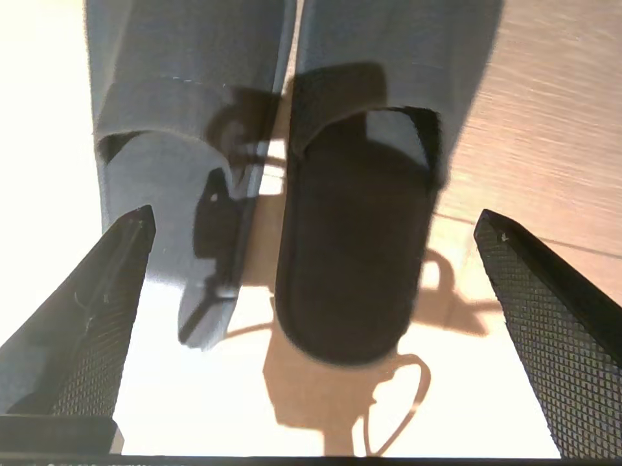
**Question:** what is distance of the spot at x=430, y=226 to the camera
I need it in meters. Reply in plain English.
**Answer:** The picture puts the spot at x=430, y=226 at a depth of 0.262 metres.

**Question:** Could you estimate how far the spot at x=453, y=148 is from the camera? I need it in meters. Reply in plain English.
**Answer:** Measured from the camera, the spot at x=453, y=148 is 0.263 metres away.

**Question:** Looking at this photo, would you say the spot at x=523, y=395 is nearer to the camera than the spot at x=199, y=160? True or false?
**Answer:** false

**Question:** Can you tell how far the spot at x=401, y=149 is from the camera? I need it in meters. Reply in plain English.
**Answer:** The range from the camera to the spot at x=401, y=149 is 0.243 metres.

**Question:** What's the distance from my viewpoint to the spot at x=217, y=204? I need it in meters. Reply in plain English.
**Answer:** From the lens, the spot at x=217, y=204 is about 0.237 metres away.

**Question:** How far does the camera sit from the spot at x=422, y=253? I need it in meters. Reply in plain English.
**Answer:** The distance between the camera and the spot at x=422, y=253 comes out to 0.259 metres.

